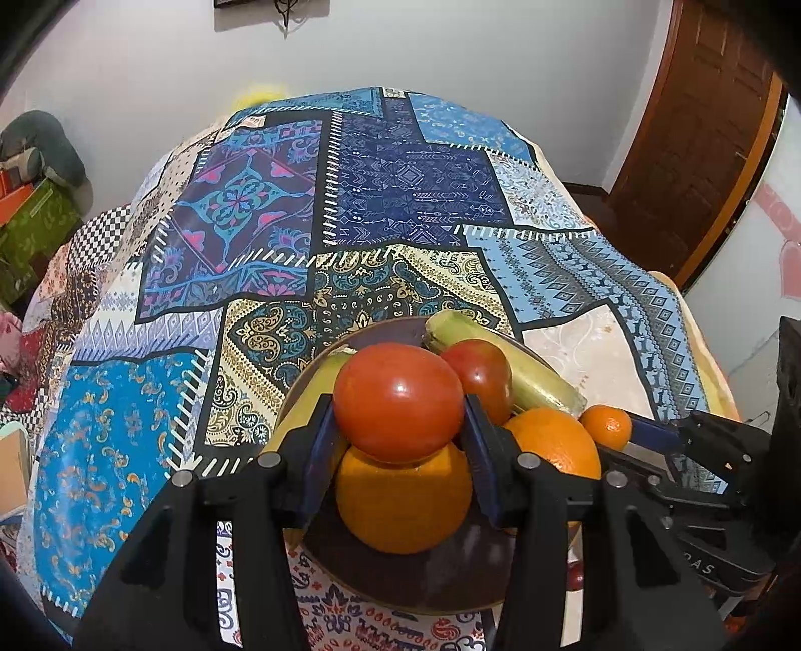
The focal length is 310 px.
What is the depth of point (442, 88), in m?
1.029
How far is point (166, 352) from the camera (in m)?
0.199
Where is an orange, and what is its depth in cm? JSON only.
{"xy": [607, 425], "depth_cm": 13.6}
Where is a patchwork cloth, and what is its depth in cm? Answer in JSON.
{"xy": [310, 220], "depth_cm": 28.4}
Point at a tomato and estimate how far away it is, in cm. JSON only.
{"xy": [399, 403], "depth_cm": 10.2}
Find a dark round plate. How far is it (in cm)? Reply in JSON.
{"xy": [463, 575], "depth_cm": 11.7}
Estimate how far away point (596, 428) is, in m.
0.139
